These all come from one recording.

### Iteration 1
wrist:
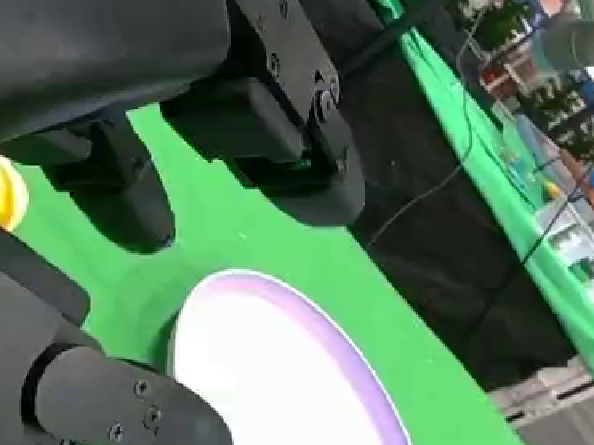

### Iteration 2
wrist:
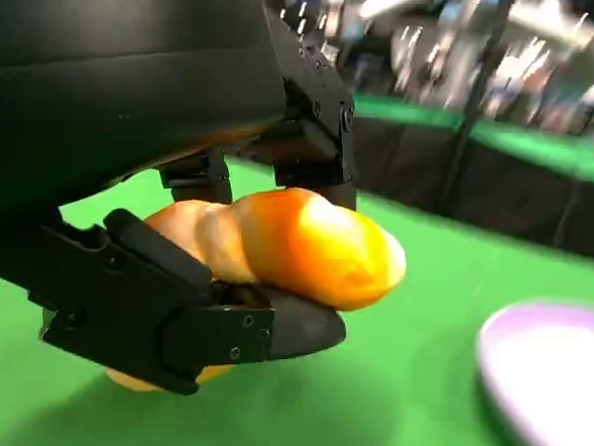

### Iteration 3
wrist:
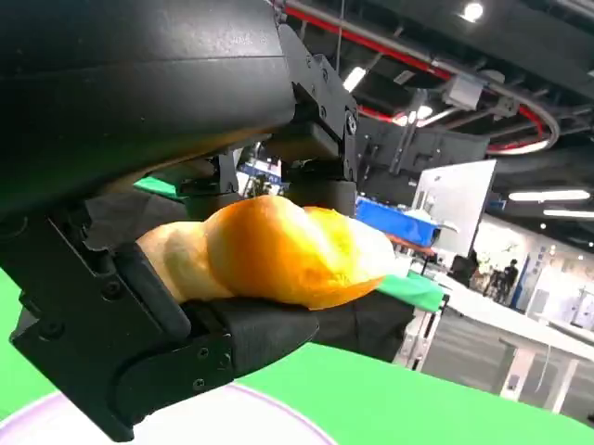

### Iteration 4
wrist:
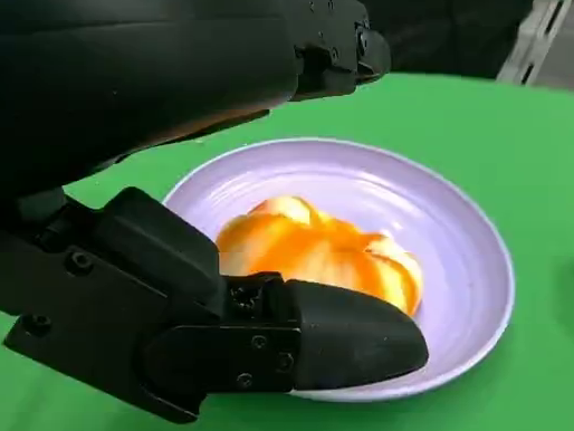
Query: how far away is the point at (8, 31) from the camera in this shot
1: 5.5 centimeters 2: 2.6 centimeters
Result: 1
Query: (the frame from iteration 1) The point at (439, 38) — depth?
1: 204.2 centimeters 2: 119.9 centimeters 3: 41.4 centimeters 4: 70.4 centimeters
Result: 2
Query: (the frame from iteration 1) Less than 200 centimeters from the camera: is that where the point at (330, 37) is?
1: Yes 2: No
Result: 1
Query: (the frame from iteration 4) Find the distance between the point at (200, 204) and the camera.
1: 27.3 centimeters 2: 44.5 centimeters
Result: 1
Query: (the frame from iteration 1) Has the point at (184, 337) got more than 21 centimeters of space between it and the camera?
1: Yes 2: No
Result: 1
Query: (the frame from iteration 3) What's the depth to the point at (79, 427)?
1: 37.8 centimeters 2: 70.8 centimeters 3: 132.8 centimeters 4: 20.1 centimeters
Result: 4
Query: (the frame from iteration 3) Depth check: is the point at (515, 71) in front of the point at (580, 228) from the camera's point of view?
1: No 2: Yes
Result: 2
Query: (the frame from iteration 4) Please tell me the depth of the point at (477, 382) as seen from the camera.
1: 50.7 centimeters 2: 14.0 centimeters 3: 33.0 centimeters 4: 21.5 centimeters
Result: 4
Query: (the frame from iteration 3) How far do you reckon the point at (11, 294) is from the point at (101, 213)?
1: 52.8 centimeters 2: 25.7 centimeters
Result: 1
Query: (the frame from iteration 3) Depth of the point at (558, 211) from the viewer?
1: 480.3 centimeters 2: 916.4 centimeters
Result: 1
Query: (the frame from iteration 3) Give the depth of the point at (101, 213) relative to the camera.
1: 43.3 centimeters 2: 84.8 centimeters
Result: 2
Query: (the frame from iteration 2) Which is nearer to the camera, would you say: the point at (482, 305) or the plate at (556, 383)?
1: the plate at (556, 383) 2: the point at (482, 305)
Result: 1
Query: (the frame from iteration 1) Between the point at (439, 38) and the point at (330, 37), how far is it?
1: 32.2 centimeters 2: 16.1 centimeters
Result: 1
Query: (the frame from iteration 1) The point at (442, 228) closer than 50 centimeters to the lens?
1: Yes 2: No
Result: 2
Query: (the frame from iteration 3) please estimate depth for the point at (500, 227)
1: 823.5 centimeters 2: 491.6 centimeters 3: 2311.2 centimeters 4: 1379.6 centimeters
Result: 2
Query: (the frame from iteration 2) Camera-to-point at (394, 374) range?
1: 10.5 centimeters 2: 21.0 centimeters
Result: 2
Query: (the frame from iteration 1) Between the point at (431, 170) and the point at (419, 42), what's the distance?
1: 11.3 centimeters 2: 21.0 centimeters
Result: 2
